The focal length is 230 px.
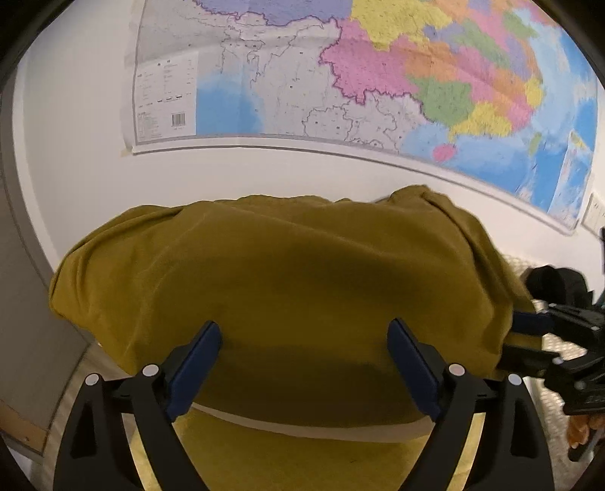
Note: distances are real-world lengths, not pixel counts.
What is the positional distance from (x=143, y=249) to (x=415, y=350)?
0.215m

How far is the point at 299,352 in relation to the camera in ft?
0.375

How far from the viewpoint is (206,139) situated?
0.870 feet

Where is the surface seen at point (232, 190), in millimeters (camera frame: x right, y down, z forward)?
(-93, -90, 292)

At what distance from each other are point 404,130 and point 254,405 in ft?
1.011

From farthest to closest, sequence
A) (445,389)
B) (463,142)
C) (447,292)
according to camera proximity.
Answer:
(463,142), (447,292), (445,389)

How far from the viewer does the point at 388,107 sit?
0.220m

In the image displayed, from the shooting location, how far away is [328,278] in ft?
0.453

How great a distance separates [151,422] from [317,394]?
0.273 ft

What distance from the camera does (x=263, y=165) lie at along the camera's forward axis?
274 mm

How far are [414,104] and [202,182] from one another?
0.298m

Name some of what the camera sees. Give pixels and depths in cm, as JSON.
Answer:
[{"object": "large mustard-yellow garment", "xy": [295, 271], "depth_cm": 14.2}, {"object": "big coloured map", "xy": [378, 83], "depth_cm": 20.6}]

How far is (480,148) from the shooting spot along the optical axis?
0.728 ft

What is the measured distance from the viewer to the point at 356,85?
0.693 feet

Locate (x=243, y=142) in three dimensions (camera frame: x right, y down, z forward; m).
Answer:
(-0.075, -0.150, 0.267)

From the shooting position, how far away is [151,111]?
0.771ft

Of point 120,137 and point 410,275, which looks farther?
point 120,137
